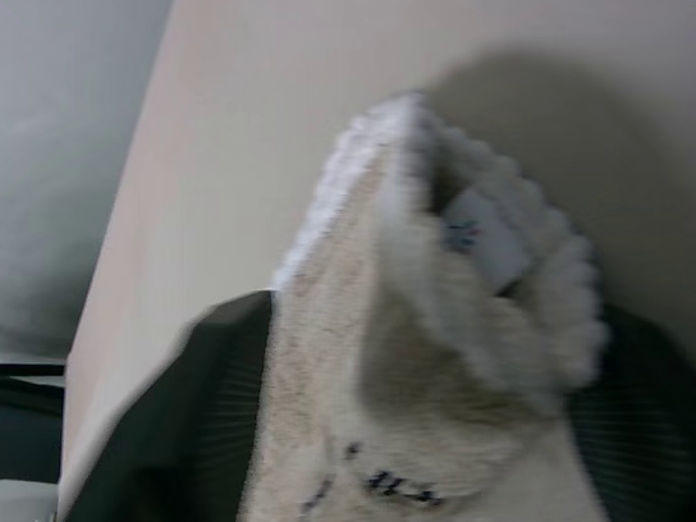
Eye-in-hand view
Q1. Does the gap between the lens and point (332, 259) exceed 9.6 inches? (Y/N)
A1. N

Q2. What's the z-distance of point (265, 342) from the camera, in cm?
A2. Estimated at 8.9 centimeters.

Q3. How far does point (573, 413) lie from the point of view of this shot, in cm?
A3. 7.4 centimeters or so.

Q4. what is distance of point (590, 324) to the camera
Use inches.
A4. Roughly 2.9 inches from the viewpoint.

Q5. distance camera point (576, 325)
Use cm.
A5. The camera is 7.3 centimeters from point (576, 325).

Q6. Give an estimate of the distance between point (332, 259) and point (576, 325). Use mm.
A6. That's roughly 68 millimeters.

